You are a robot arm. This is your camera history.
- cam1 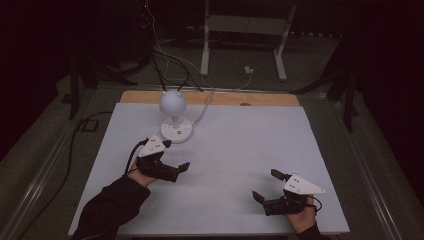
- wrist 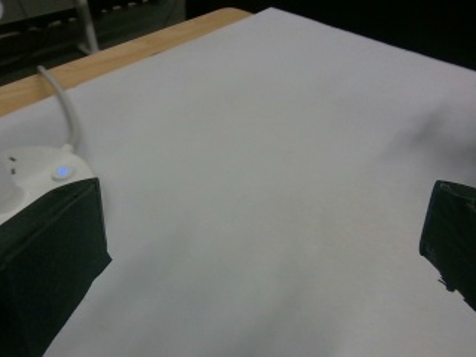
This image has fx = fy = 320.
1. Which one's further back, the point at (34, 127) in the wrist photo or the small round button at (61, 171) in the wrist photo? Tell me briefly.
The point at (34, 127) in the wrist photo.
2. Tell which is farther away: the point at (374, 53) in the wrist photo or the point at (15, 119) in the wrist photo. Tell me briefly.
I think the point at (374, 53) in the wrist photo.
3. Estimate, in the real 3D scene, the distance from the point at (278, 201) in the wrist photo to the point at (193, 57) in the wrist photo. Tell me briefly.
~26.5 cm
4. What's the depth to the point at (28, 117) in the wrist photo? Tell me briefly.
Depth: 31.9 cm.
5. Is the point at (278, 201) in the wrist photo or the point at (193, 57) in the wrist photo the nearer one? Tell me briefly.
The point at (278, 201) in the wrist photo is nearer the lens.
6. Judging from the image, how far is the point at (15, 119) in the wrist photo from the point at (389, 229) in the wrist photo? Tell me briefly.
Estimated: 36.1 cm.
